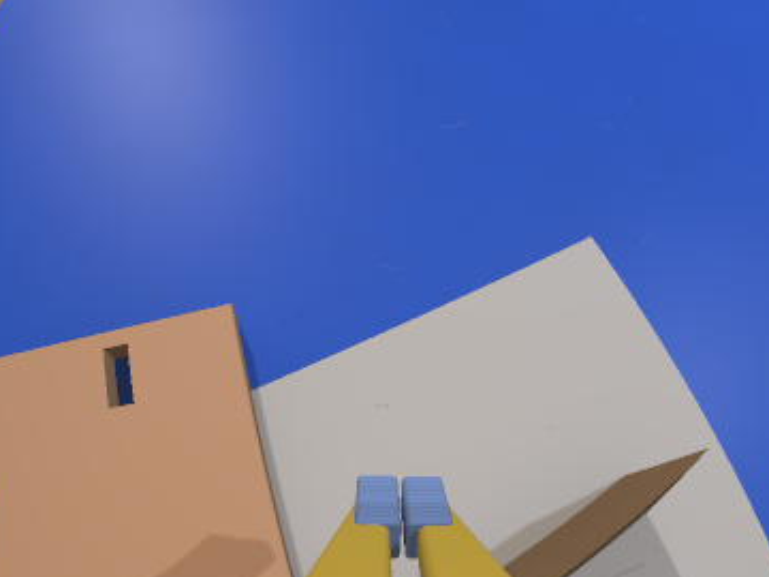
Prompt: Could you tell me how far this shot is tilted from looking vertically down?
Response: 27 degrees

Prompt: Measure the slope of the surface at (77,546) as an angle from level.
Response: 0 degrees

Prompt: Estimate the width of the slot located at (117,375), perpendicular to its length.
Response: 9 millimetres

